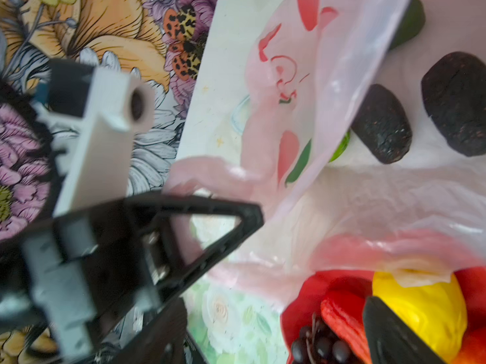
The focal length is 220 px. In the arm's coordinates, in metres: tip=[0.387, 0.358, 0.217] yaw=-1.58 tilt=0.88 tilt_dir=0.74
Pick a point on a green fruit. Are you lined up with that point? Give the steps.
Green fruit: at (414, 20)
Where the gripper would land if lowered vertically: (368, 258)
Gap right in the image ≈ 0.047 m
Gap up in the image ≈ 0.221 m
Image right, in the arm's axes = (cos(yaw), sin(yaw)) = (cos(-1.58), sin(-1.58)) = (-0.009, -1.000)
Image up, in the arm's axes = (-sin(yaw), cos(yaw)) = (1.000, -0.009)
Move = gap right × image right + gap up × image up = 0.047 × (-0.009, -1.000) + 0.221 × (1.000, -0.009) = (0.221, -0.049) m
Target = tip + move = (0.387, 0.358) + (0.221, -0.049) = (0.608, 0.309) m
Distance to move = √(0.221² + (-0.049)²) = 0.226 m
Lined up (within 0.02 m)? 0.226 ≥ 0.02, so no
